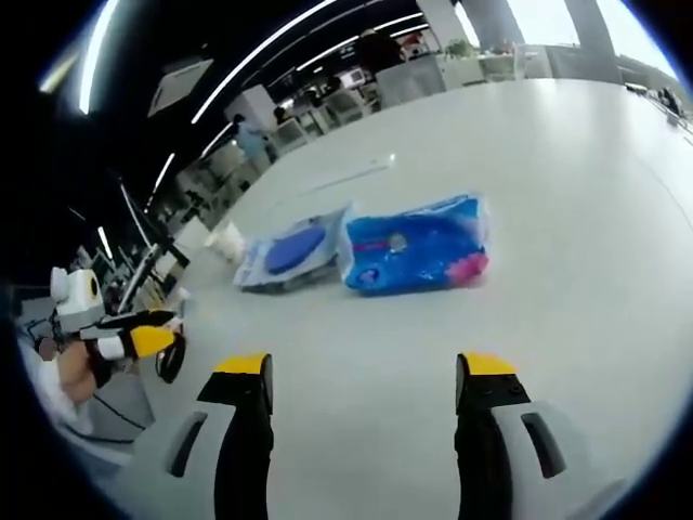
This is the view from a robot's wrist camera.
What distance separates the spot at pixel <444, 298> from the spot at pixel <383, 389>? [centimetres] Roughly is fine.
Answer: 8 cm.
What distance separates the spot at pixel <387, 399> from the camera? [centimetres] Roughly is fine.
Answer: 14 cm.
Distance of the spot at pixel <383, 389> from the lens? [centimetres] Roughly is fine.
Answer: 14 cm.
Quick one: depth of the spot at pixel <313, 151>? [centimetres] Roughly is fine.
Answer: 81 cm.
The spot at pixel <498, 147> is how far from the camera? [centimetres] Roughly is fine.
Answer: 27 cm.
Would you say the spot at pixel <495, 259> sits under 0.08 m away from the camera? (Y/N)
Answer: N.
